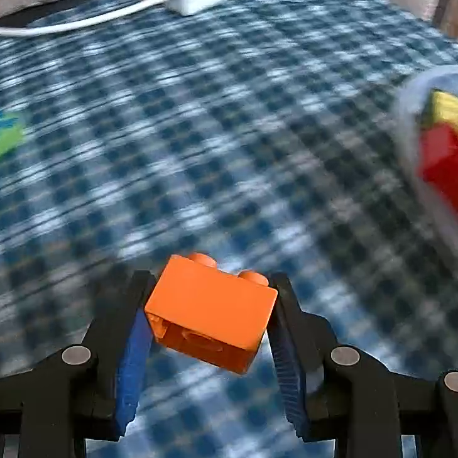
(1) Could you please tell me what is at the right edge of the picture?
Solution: It is a pale container with red and yellow blocks in it.
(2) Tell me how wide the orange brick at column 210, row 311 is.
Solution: 32 millimetres.
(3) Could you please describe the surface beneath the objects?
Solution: It is covered with a blue, white and dark checked cloth.
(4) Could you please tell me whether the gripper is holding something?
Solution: Yes, the gripper is holding an orange toy brick.
